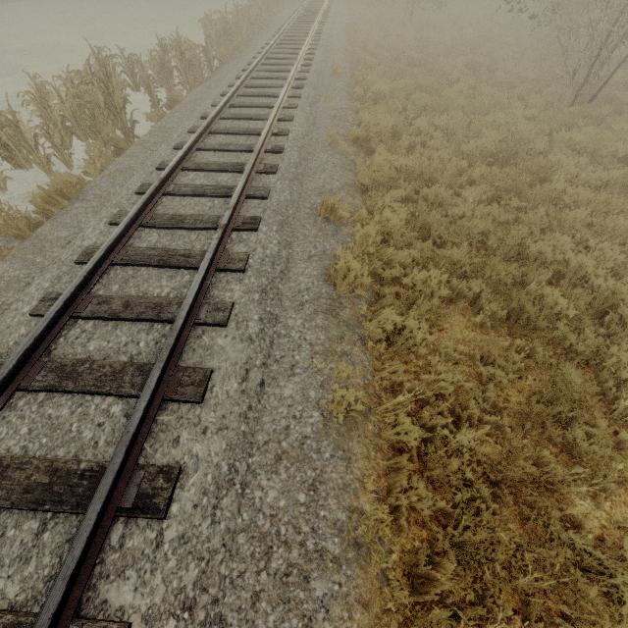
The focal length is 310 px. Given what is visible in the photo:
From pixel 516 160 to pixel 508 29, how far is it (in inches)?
787

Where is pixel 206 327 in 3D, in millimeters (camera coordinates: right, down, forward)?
(-1315, 162, 3842)

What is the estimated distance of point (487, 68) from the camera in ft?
43.9

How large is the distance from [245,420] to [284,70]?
13156mm

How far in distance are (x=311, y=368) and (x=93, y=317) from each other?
9.07 feet

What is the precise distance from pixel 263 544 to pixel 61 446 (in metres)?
2.07

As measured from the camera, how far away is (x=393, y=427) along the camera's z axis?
3678 mm

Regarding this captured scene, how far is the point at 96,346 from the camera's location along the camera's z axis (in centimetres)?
366

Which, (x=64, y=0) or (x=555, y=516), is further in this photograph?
(x=64, y=0)

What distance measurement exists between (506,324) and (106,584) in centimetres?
541

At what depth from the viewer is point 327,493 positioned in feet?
9.28

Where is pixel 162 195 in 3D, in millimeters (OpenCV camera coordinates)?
(-2825, -2203, 5852)

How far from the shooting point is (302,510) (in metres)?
2.73

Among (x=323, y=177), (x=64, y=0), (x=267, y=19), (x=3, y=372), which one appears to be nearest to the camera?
(x=3, y=372)

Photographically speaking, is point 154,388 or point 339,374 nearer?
point 154,388

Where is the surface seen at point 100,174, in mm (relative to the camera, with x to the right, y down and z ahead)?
(-4609, -3020, 6781)

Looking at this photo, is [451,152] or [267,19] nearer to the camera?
[451,152]

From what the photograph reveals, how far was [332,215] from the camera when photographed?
5609 millimetres

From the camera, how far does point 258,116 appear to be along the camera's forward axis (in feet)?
27.7

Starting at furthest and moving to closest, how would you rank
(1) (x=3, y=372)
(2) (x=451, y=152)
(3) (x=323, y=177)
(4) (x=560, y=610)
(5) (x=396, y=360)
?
(2) (x=451, y=152) → (3) (x=323, y=177) → (5) (x=396, y=360) → (1) (x=3, y=372) → (4) (x=560, y=610)

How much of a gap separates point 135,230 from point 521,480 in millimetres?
6223

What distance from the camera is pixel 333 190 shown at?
248 inches

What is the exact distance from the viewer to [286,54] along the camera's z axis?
44.5ft
